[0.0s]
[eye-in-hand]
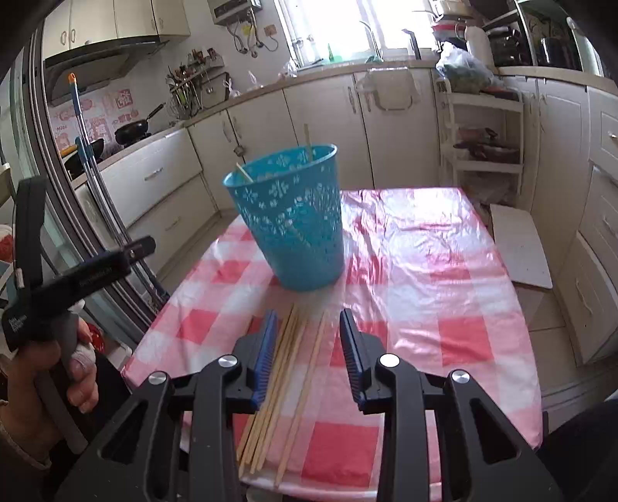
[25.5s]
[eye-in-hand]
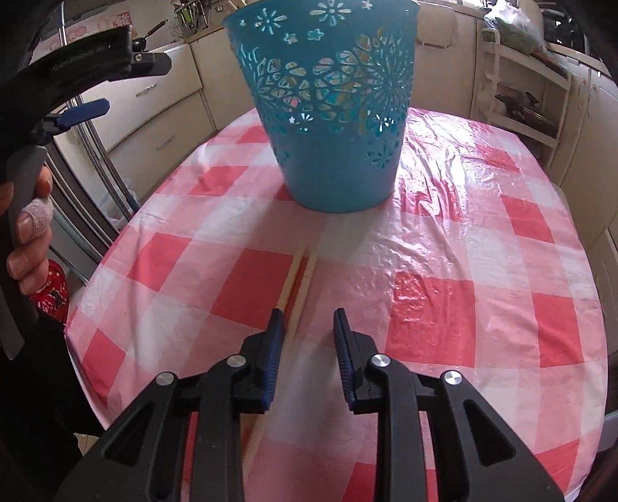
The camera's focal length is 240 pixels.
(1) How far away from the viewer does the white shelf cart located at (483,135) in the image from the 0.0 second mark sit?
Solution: 0.739 m
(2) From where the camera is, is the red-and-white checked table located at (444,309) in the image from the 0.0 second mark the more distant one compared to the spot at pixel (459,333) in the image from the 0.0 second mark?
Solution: yes
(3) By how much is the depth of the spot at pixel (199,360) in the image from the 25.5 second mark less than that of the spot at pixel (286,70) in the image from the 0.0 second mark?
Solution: 1.016 m
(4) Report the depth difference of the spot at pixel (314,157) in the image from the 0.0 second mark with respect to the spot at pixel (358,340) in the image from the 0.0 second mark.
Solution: 0.197 m
